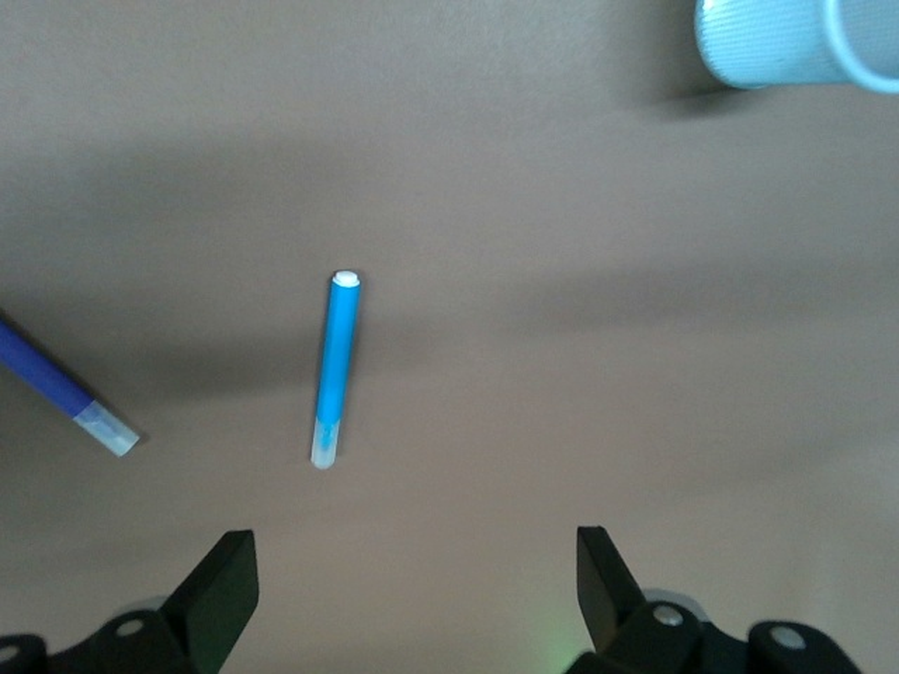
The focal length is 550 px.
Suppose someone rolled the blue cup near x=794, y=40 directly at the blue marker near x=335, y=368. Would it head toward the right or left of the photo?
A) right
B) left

B

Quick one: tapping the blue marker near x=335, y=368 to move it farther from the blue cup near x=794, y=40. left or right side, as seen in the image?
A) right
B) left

A

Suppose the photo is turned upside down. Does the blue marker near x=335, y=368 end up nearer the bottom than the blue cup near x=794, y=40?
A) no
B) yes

A

